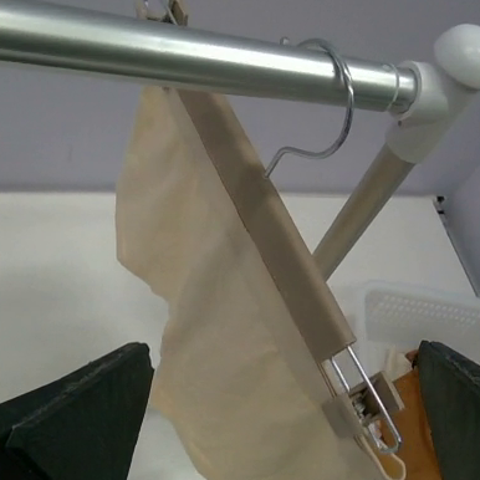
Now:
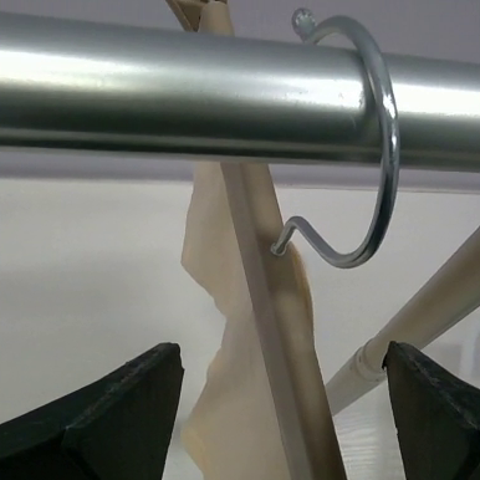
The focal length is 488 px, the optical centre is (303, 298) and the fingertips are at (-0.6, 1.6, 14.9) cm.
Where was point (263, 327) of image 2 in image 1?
[256, 228]
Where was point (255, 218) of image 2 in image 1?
[241, 157]
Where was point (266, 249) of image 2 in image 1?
[260, 178]
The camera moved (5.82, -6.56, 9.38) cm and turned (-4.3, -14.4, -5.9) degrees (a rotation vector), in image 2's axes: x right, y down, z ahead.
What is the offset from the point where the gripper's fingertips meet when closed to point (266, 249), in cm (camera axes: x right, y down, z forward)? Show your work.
In image 1: (260, 178)
Lens distortion: small
With the camera's turn undone = (260, 178) rotated by (4.3, 14.4, 5.9) degrees = (399, 139)
Disparity in x = 399 - 266 = 133 px
Pixels from centre = 399 - 303 = 96 px
Depth = (focal length × move right - pixels from centre × move ahead) / disparity = (488 × 5.82 - 96 × 9.38) / 133 = (2840.16 - 900.48) / 133 = 1939.68 / 133 = 14.6 cm
Right of the camera = (x - centre x) × depth / focal length = (266 - 303) × 14.6 / 488 = -1.1 cm
Down from the camera = (y - centre y) × depth / focal length = (249 - 298) × 14.6 / 488 = -1.5 cm
From the fingertips = (right, down, depth) - fingertips = (-1.1, -1.5, 14.6) - (-0.6, 1.6, 14.9) = (-0.5, -3.1, -0.3) cm
Between the fingers? no
